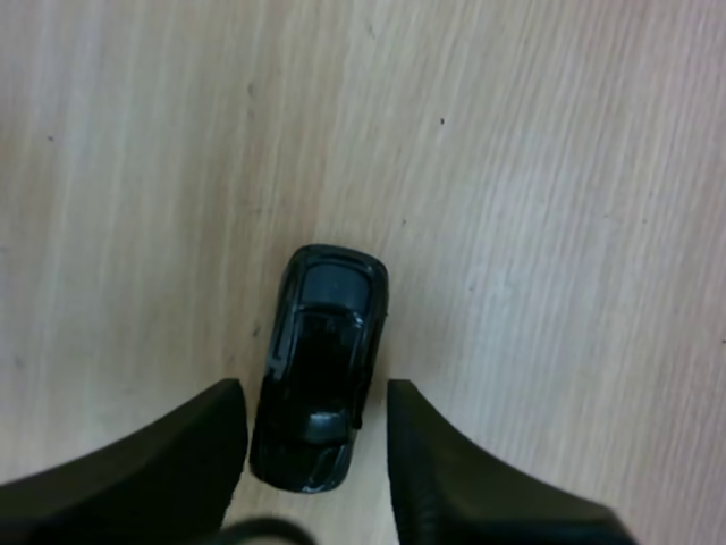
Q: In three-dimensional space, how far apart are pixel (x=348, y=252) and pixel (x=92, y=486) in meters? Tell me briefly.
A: Best guess: 0.070 m.
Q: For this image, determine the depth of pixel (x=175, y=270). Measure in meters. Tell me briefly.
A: The depth is 0.122 m.
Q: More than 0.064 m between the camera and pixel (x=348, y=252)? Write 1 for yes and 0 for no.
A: 1
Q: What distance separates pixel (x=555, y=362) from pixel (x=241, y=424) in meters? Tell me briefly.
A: I get 0.094 m.
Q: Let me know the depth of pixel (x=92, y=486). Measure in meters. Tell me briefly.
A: Pixel (x=92, y=486) sits about 0.061 m away.
